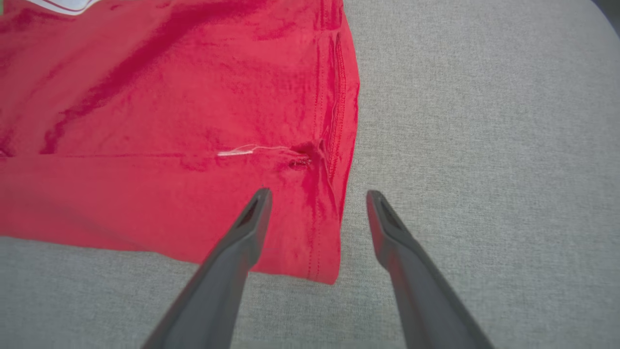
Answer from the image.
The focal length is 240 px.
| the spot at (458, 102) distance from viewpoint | 19.0 centimeters. |
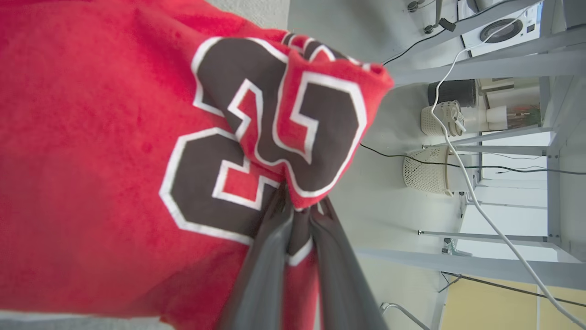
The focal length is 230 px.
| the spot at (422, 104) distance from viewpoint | 190.1 centimeters. |
